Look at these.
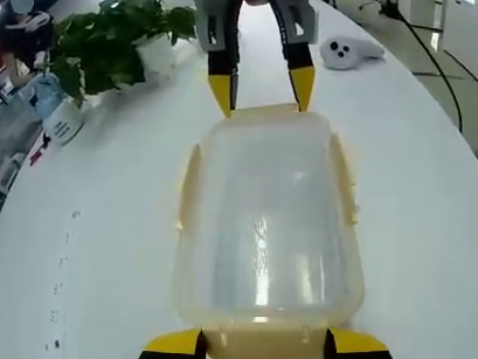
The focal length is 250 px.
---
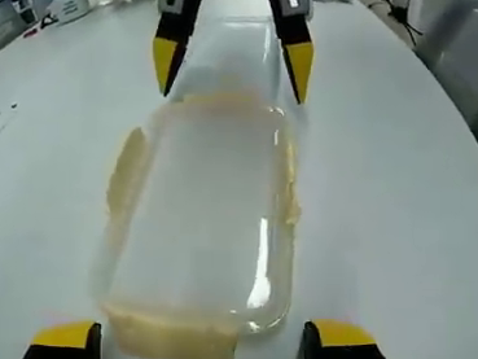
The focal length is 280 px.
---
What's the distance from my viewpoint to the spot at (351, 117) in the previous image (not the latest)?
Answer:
approximately 0.30 meters
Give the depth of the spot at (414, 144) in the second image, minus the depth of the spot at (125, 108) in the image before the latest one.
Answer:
-0.32 meters
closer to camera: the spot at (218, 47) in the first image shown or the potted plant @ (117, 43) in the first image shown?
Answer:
the spot at (218, 47) in the first image shown
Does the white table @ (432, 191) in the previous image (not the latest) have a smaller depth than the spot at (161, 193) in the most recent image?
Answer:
nope
